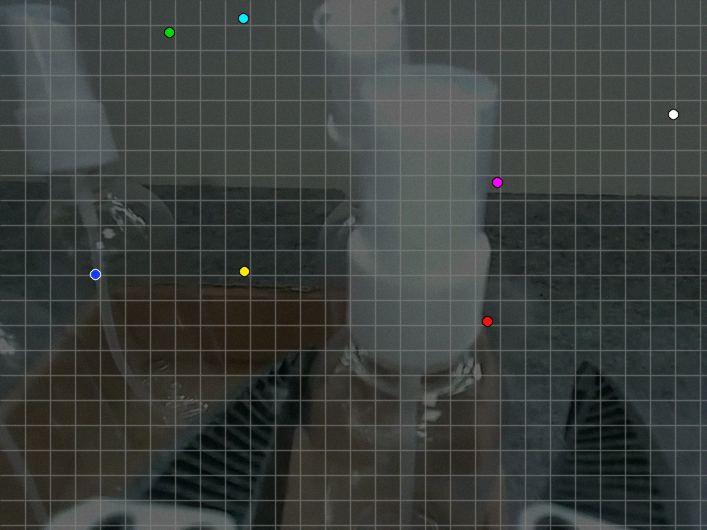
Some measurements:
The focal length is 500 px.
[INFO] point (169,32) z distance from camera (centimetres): 30.4
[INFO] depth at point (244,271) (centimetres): 27.6
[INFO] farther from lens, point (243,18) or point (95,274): point (243,18)
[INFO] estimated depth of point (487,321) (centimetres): 23.3
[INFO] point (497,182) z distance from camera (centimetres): 32.9
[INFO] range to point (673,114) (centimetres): 28.6
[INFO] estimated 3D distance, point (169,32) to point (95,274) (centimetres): 21.5
